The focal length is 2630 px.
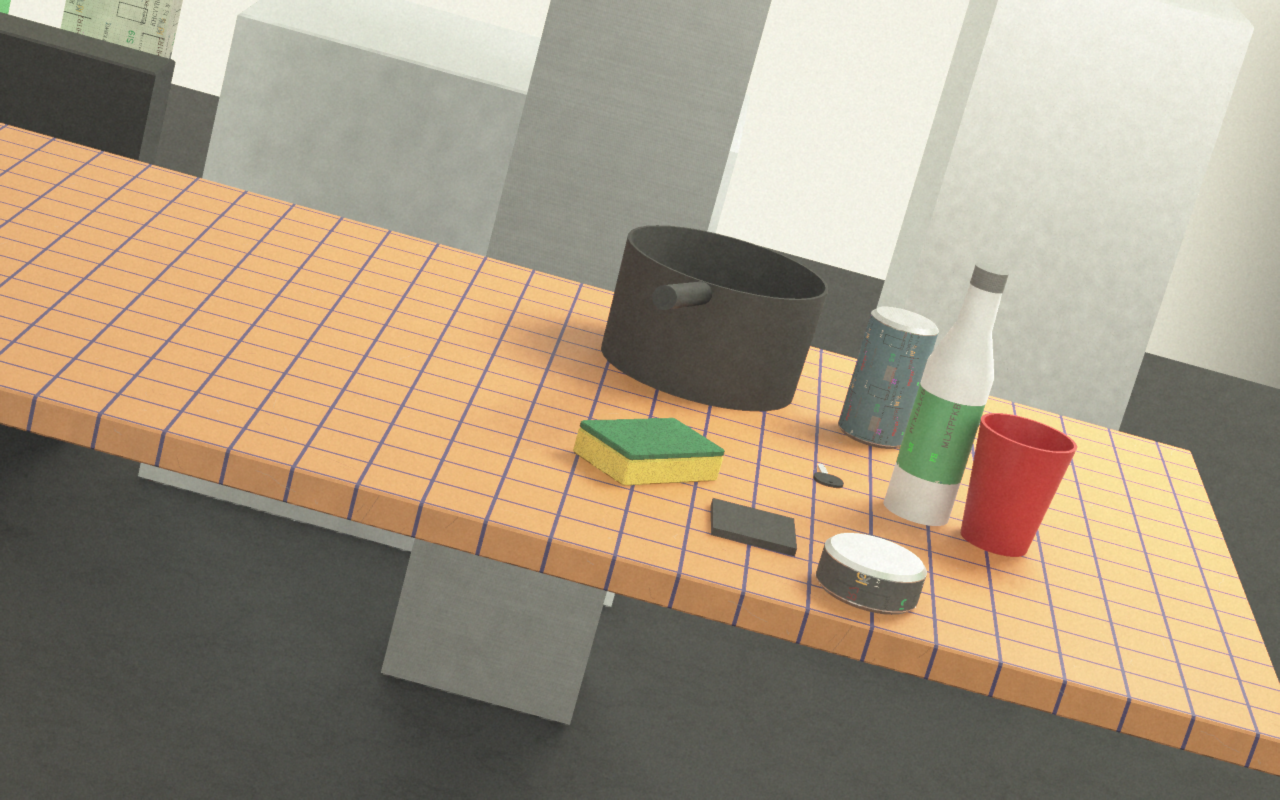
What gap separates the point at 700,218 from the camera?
11.876 ft

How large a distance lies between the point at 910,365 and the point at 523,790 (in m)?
1.37

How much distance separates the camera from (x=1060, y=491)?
2.51 metres

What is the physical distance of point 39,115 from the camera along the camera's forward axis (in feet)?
14.06

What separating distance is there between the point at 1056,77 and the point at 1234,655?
6.683ft

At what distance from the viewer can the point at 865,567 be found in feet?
6.80

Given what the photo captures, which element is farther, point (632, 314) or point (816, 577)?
point (632, 314)

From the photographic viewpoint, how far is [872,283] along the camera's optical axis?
22.372ft

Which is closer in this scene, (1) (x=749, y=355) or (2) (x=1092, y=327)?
(1) (x=749, y=355)

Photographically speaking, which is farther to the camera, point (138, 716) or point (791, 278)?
point (138, 716)

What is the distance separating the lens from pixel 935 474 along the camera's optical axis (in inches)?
90.52

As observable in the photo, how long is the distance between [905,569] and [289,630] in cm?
198.3

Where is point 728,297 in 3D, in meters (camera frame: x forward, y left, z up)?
(2.440, -0.082, 0.095)

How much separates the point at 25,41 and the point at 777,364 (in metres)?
2.16

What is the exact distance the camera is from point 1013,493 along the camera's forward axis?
226.5 cm

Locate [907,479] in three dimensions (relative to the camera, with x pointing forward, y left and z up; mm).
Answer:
(2309, -234, -70)

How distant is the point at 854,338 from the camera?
6272 mm
